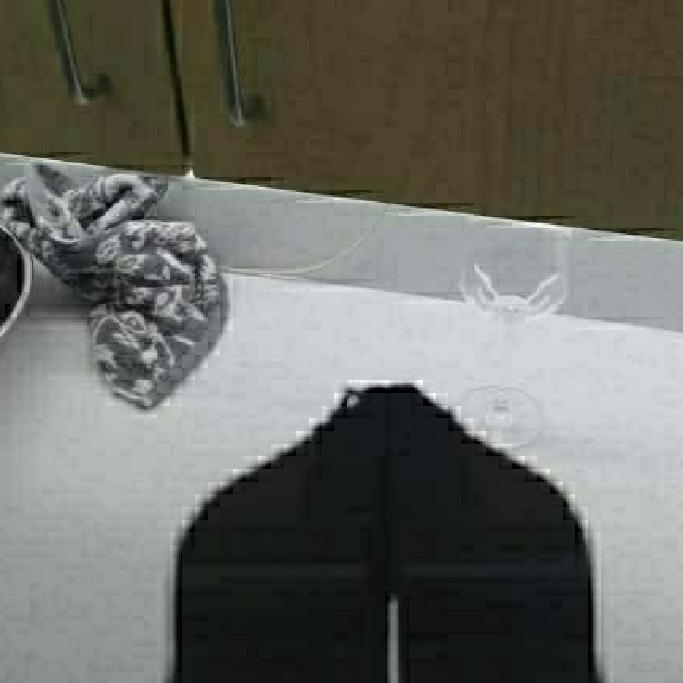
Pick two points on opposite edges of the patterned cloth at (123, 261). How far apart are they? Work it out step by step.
True size ≈ 17.5 cm
Edges: (72, 183), (192, 367)
Apparent size = √((192 − 72)² + (367 − 183)²) = 220 px
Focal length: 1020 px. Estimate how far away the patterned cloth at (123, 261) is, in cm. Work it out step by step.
Depth = focal length × true size / apparent size = 1020 × 17.5 / 220 = 81.1 cm
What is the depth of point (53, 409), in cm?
78.0
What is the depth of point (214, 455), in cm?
75.4
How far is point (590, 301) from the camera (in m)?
0.854
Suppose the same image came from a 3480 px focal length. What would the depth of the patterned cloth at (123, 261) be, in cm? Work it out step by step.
Depth = focal length × true size / apparent size = 3480 × 17.5 / 220 = 276.8 cm
